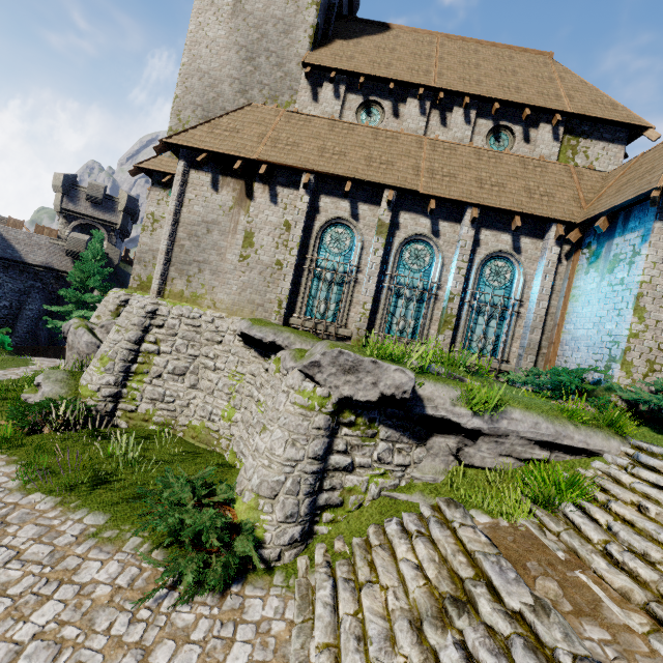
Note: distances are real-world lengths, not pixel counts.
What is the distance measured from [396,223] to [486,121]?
7.73 meters

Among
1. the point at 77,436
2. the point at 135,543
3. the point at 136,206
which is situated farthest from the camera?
the point at 136,206

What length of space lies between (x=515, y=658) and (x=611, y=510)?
362 centimetres

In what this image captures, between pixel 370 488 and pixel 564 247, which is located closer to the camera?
pixel 370 488

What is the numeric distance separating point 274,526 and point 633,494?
6.63 m

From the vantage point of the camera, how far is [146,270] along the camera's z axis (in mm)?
15695

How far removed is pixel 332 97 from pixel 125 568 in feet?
58.5

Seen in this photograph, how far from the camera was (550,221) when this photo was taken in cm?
1153

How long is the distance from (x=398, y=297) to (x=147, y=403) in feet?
31.7

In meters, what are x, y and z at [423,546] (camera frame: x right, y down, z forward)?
(1.56, 3.66, 5.64)

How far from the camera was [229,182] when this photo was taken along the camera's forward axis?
12.5m

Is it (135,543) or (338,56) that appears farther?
(338,56)

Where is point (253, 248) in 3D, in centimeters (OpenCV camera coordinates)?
(-294, -313, 1246)

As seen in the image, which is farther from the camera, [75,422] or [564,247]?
[564,247]

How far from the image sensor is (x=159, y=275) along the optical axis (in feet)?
40.7

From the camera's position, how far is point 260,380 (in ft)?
34.2

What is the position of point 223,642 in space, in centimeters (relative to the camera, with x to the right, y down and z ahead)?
(-154, 442, 471)

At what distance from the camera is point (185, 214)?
1256 cm

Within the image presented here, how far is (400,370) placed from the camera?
662cm

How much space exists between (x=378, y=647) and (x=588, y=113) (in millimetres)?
19969

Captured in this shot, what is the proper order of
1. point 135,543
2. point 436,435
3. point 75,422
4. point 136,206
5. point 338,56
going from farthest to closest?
point 136,206 → point 338,56 → point 75,422 → point 436,435 → point 135,543

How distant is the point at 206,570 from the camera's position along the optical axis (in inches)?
218

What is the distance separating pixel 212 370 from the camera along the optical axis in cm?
1168
